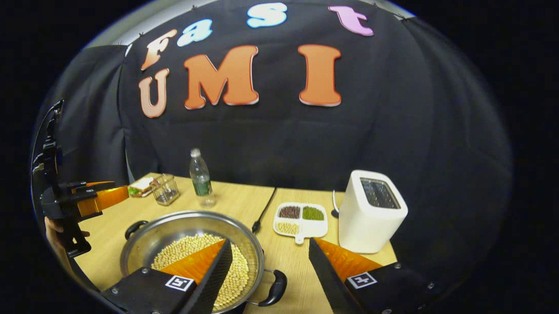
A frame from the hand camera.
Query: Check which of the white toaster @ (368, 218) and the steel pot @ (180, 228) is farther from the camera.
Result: The steel pot.
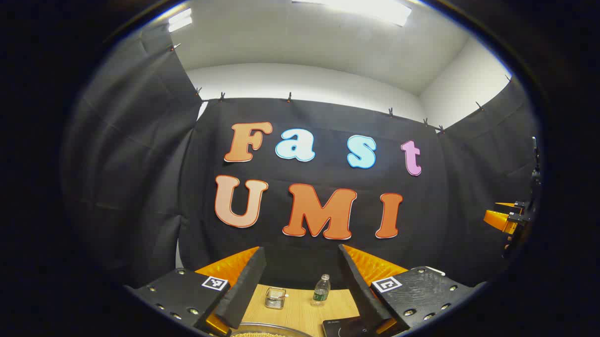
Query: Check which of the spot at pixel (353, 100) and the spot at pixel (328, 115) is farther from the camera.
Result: The spot at pixel (353, 100).
